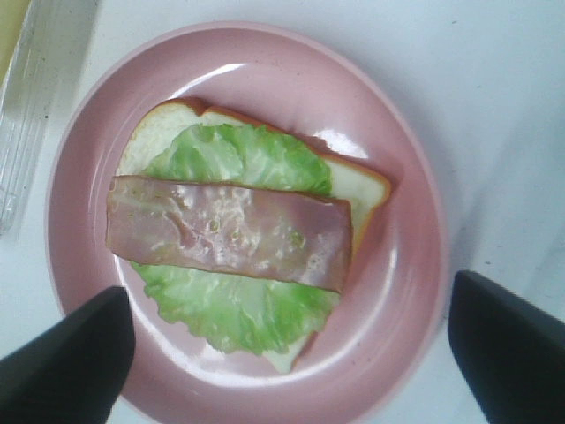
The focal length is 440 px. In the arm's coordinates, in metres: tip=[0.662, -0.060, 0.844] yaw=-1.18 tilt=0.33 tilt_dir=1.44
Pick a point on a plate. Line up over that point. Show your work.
Plate: at (261, 71)
Where the gripper would land: (329, 235)
Gap right in the image ≈ -0.043 m
Gap up in the image ≈ 0.072 m
Image right, in the arm's axes = (cos(yaw), sin(yaw)) = (cos(-1.18), sin(-1.18)) = (0.381, -0.925)
Image up, in the arm's axes = (-sin(yaw), cos(yaw)) = (0.925, 0.381)
Move = gap right × image right + gap up × image up = -0.043 × (0.381, -0.925) + 0.072 × (0.925, 0.381) = (0.050, 0.067) m
Target = tip + move = (0.662, -0.060) + (0.050, 0.067) = (0.712, 0.007) m
Length of the move = √(0.050² + 0.067²) = 0.084 m
Lined up already (within 0.02 m)? 0.084 ≥ 0.02, so no
